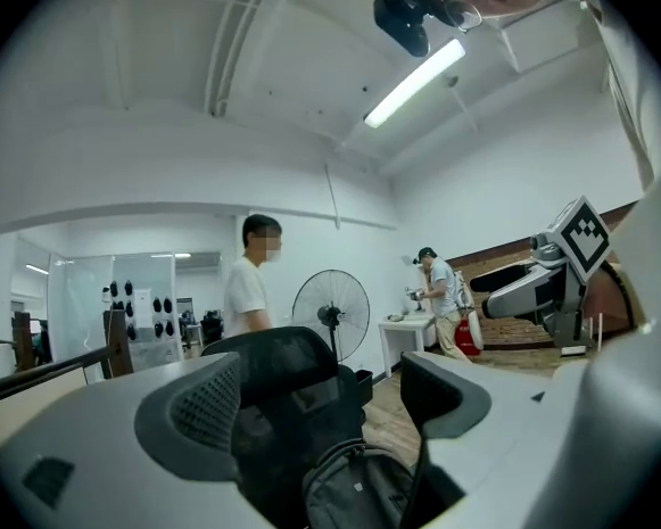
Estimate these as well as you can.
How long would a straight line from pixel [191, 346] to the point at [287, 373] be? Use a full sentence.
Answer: Between pixel [191, 346] and the point at [287, 373], the distance is 6.33 m.
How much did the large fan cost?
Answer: The photo gives no sign of the fan's price, so I can't tell.
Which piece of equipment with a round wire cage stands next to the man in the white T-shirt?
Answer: A large fan stands next to the man in the white T-shirt.
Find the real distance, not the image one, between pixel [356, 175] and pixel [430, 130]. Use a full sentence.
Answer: Pixel [356, 175] and pixel [430, 130] are 1.33 m apart.
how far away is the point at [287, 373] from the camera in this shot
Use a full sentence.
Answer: The picture puts the point at [287, 373] at a depth of 0.38 m.
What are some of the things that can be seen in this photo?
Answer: Two people, a fan, an office chair, a backpack, a ceiling light, a white table
